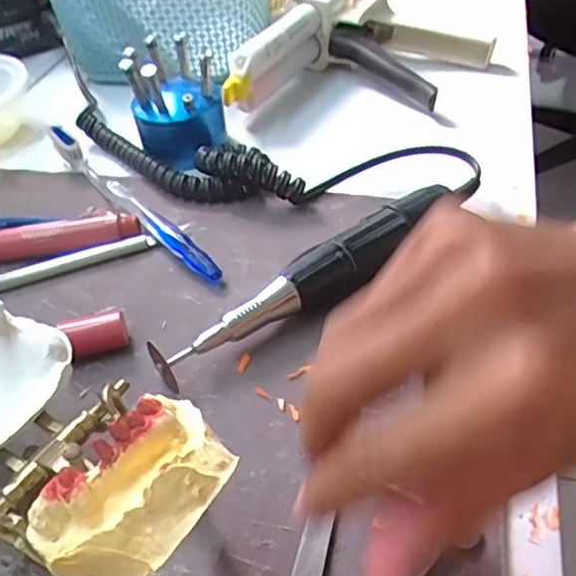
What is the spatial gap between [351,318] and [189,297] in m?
0.150

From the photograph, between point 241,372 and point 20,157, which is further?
point 20,157

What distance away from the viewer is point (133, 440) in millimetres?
162

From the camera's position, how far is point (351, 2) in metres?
0.464

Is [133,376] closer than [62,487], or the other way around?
[62,487]

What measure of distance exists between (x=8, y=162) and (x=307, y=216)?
224 mm

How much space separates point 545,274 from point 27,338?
186 mm

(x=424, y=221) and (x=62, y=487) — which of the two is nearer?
(x=62, y=487)

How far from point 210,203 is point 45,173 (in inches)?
5.01

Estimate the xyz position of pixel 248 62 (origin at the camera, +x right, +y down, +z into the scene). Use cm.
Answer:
(-2.6, -14.7, 40.3)

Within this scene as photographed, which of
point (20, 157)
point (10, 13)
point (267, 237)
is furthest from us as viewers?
point (10, 13)

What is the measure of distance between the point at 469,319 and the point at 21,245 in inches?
10.62

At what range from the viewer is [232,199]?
0.368 metres

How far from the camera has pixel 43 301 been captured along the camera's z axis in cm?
31.7

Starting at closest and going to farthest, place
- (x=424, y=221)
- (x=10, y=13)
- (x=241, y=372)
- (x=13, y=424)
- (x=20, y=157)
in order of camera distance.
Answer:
(x=424, y=221) < (x=13, y=424) < (x=241, y=372) < (x=20, y=157) < (x=10, y=13)

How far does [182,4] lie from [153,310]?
0.248 m

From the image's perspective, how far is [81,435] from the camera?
0.740 feet

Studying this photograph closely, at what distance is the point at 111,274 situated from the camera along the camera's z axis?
330 millimetres

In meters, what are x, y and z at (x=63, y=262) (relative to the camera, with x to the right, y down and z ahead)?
(-0.121, -0.014, 0.330)

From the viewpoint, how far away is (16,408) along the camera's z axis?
0.227 m

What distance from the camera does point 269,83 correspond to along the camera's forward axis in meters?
0.445

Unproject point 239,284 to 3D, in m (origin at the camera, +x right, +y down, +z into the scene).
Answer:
(-0.025, -0.002, 0.318)

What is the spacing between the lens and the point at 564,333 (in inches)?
6.02
